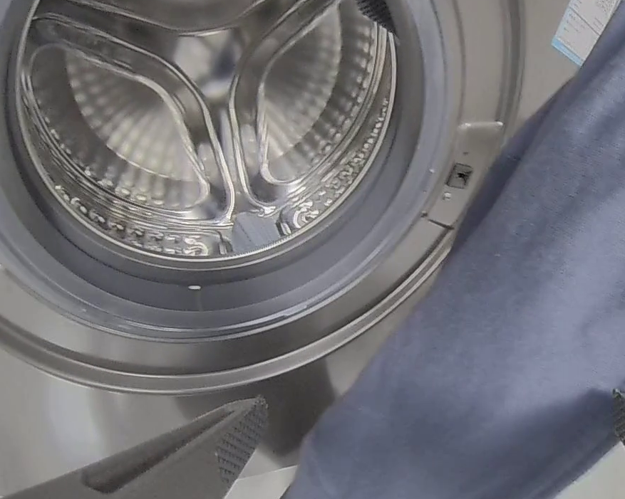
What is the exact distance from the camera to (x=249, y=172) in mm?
547

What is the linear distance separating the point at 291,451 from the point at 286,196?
0.369 m

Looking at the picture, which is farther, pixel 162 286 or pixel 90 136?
pixel 90 136

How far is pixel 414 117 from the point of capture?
260 mm

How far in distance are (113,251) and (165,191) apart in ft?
0.717

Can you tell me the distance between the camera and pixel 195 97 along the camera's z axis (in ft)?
1.532

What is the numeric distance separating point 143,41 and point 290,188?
0.974ft

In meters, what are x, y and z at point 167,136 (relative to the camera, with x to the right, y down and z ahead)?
(-0.198, -0.144, 0.490)

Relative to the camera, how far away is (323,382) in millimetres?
397

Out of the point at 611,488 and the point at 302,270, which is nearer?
the point at 302,270

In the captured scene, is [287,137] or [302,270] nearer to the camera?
[302,270]

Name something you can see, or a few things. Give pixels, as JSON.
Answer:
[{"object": "garment", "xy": [575, 269]}]

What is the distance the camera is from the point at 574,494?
49.6 cm

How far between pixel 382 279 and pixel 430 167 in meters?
0.115

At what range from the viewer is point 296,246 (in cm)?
36.2

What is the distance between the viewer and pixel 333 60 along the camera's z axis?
515mm

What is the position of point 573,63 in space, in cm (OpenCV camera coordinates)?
(22.4, -16.9, 25.0)

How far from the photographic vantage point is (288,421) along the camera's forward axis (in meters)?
0.419
